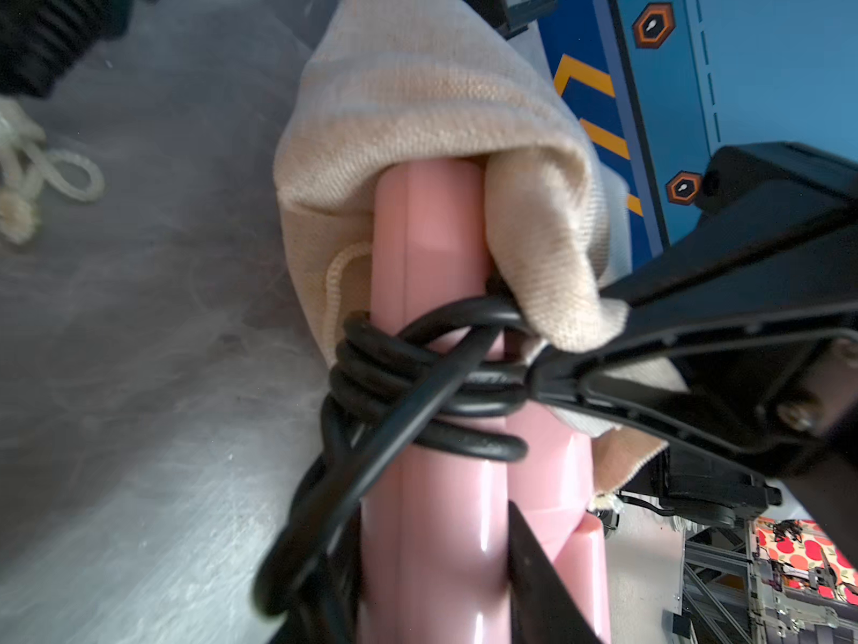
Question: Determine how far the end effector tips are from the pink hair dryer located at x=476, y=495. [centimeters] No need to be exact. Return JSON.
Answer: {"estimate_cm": 3}

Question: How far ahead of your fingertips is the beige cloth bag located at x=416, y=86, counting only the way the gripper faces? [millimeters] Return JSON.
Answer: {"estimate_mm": 24}

